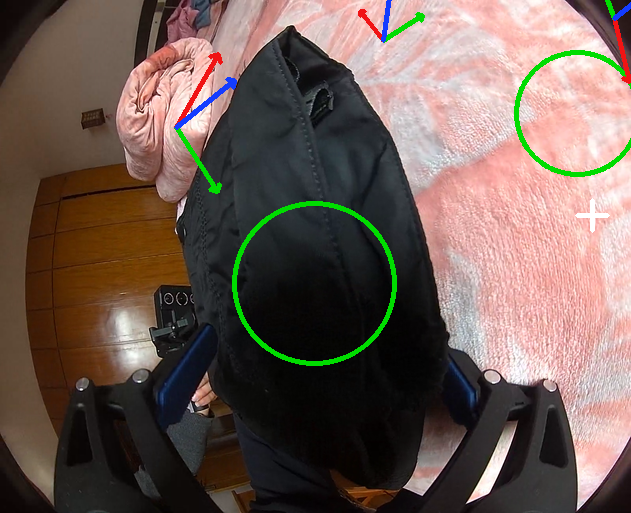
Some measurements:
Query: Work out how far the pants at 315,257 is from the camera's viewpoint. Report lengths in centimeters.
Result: 7.4 cm, roughly.
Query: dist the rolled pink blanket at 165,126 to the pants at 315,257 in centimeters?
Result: Roughly 86.1 cm.
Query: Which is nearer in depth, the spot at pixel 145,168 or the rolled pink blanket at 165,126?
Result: Closer: the rolled pink blanket at 165,126
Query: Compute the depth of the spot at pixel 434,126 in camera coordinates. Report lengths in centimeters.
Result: 8.9 cm from the camera.
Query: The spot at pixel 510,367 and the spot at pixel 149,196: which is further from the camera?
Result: It's the spot at pixel 149,196.
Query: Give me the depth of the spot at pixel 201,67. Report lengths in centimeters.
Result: 59.2 cm.
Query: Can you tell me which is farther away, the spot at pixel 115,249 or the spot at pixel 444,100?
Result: The spot at pixel 115,249 lies farther out.
